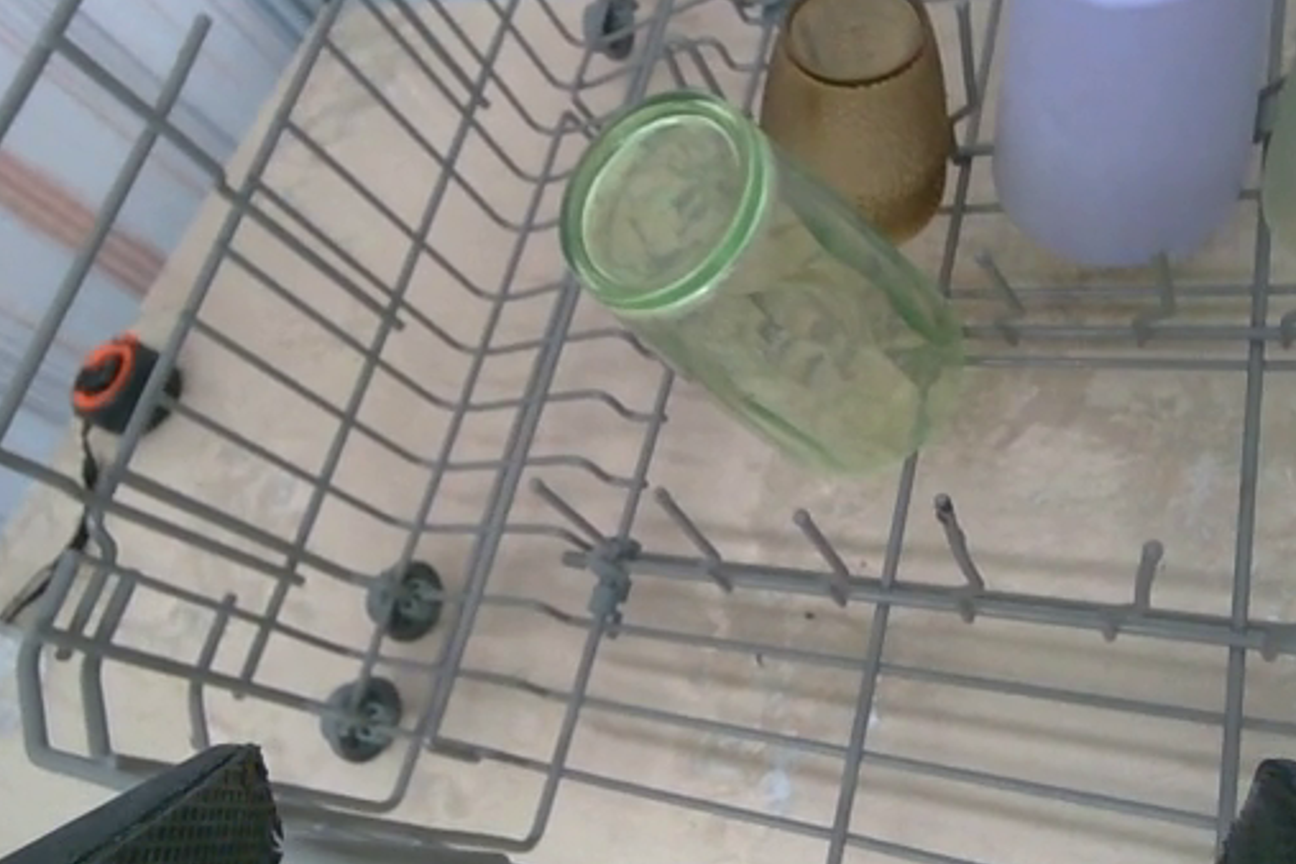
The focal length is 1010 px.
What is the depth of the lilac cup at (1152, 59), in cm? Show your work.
Physical size ~ 7.2 cm
Edges: (1003, 45), (1265, 70)
Size in pixels = sqrt((1265 - 1003)**2 + (70 - 45)**2) = 263 px
Depth = focal length * physical size / size in pixels = 1010 * 7.2 / 263 = 27.7 cm
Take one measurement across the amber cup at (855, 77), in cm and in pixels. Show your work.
Physical size ~ 7.5 cm
Edges: (784, 18), (947, 154)
Size in pixels = sqrt((947 - 784)**2 + (154 - 18)**2) = 212 px
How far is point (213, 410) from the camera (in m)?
0.583
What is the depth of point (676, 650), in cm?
40.2
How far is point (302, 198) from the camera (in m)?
0.642
